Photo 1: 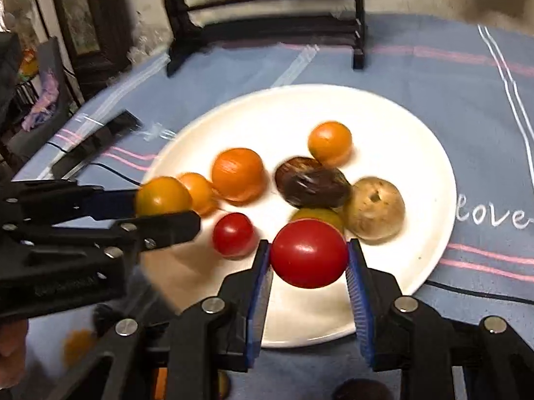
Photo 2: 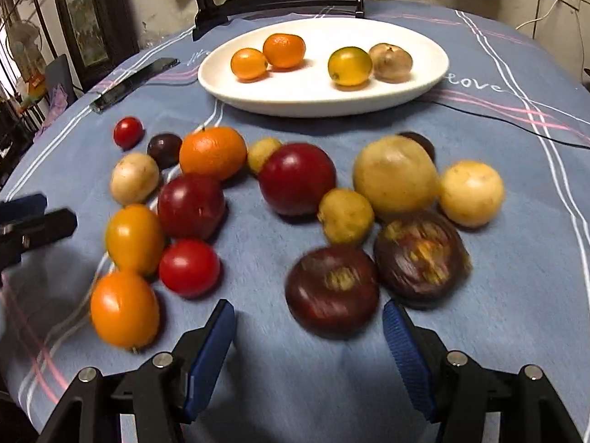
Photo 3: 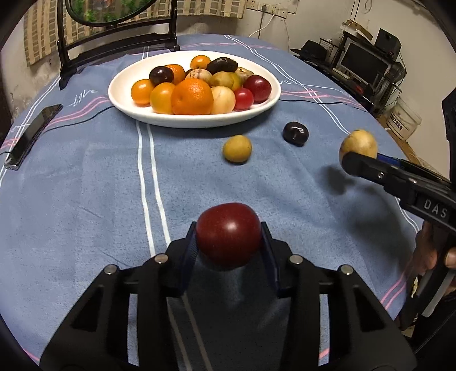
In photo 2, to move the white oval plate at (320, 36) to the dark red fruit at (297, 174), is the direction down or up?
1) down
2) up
1)
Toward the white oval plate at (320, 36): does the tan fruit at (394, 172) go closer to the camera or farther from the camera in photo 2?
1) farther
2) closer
1)
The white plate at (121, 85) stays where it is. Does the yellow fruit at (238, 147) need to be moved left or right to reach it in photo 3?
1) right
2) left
2)
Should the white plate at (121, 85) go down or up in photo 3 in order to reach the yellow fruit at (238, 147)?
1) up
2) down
2)
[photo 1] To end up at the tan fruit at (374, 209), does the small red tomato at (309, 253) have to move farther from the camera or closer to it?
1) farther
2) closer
1)
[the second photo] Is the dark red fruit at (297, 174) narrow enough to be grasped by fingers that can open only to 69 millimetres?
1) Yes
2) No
1)
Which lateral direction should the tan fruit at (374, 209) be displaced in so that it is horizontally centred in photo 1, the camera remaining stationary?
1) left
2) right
1)
